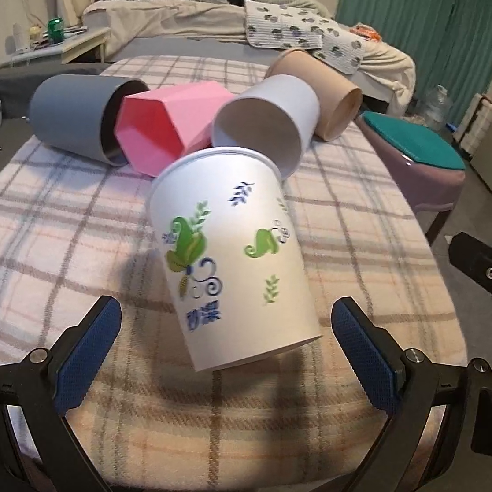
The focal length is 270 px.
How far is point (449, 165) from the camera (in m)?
0.43
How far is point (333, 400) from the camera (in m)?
0.11
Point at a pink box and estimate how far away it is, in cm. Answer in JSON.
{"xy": [166, 123], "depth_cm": 16.5}
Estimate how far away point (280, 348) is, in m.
0.08
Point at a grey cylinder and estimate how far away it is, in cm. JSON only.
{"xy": [73, 112], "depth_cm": 16.4}
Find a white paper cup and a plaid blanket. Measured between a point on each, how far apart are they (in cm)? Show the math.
White paper cup: pixel (222, 225), depth ≈ 9.6 cm
Plaid blanket: pixel (61, 233), depth ≈ 15.4 cm
Gap in the image plane ≈ 10.6 cm
Depth gap = 15.4 − 9.6 = 5.8 cm
Total distance = √(gap in the image plane² + depth gap²) = √(10.6² + 5.8²) = 12.1 cm
